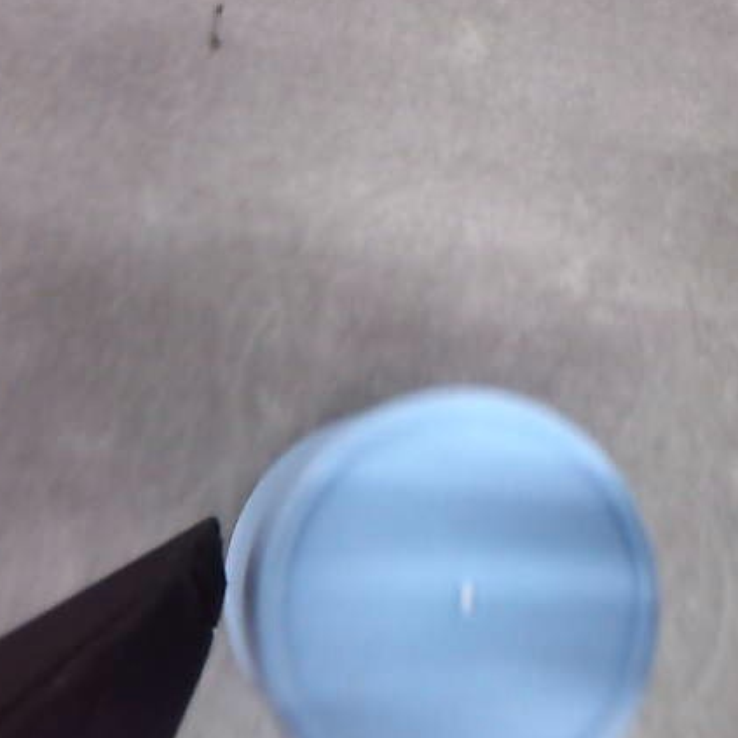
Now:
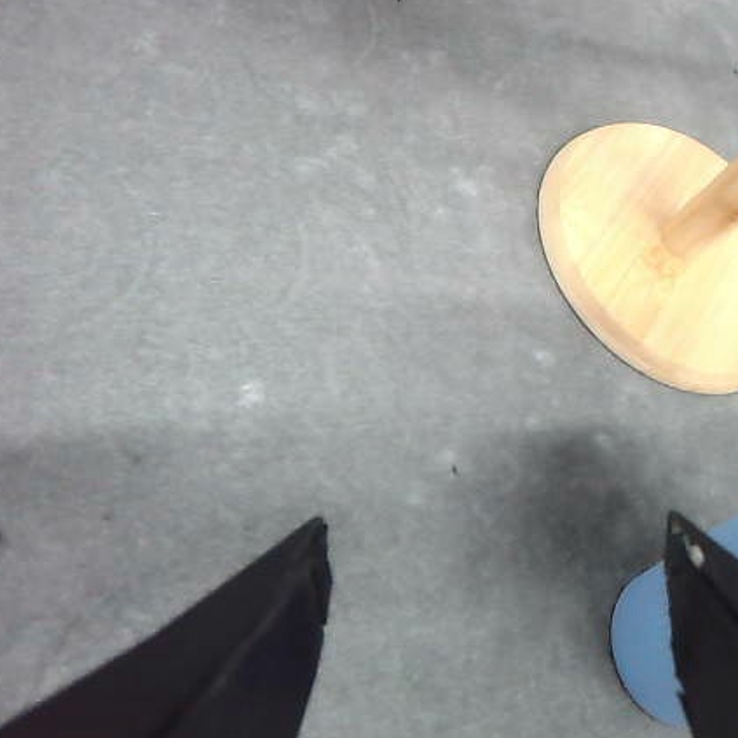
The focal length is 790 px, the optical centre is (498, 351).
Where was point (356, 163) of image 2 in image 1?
out of view
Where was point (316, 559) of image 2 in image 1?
on the gripper
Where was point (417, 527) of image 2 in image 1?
out of view
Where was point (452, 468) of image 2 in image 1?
out of view
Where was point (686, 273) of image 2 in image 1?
out of view
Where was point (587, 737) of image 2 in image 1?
out of view
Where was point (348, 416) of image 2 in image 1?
out of view
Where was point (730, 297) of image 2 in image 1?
out of view
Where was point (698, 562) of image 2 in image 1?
on the gripper
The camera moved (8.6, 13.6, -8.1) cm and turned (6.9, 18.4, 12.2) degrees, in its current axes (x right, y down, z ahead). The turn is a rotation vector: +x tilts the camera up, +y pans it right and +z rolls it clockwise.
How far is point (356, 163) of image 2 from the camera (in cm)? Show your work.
Same point in image 1: out of view, so can't triangulate
Depth ≈ 34.6 cm
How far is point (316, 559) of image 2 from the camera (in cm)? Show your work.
Same point in image 1: it moves with the camera, so can't triangulate
Depth ≈ 11.6 cm
